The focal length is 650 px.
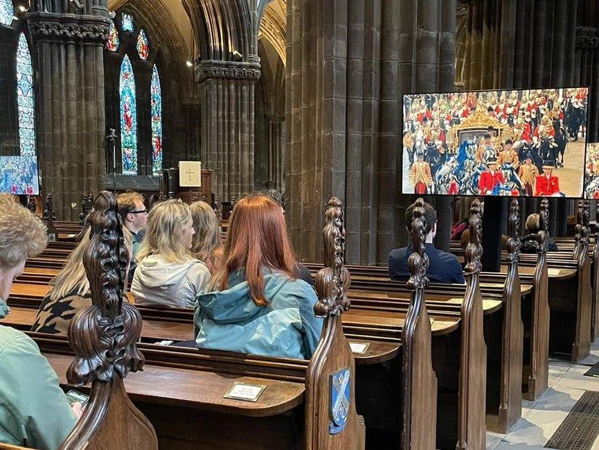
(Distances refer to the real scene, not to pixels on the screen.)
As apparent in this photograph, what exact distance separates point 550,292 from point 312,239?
2.91 m

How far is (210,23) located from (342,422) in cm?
2076

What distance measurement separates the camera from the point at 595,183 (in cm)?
1051

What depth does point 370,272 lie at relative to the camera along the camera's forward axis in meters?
6.21

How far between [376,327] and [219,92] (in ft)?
61.2

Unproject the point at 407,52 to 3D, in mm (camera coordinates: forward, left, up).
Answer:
(8266, -1377, 2197)

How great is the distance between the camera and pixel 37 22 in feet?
55.0

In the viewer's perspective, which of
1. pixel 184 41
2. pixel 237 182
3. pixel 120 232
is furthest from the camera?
pixel 184 41

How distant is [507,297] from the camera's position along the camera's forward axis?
4.42m

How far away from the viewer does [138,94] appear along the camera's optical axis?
28.6 metres

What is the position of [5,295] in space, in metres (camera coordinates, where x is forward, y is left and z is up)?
(1.80, 0.81, -0.19)

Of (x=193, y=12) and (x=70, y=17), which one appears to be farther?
(x=193, y=12)

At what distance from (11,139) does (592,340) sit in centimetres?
2125

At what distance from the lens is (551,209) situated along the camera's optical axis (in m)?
14.3

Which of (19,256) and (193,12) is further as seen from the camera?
(193,12)

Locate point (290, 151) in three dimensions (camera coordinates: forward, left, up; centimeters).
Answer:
(867, 12, 98)

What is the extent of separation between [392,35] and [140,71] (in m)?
22.4

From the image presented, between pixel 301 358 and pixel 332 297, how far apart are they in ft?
1.46

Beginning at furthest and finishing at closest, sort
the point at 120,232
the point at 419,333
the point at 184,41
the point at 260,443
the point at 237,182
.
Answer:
the point at 184,41
the point at 237,182
the point at 419,333
the point at 260,443
the point at 120,232

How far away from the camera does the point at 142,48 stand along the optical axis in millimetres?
28595

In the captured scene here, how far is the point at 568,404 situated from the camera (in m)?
5.15

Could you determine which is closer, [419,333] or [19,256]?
[19,256]

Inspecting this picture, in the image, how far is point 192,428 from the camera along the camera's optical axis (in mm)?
2245
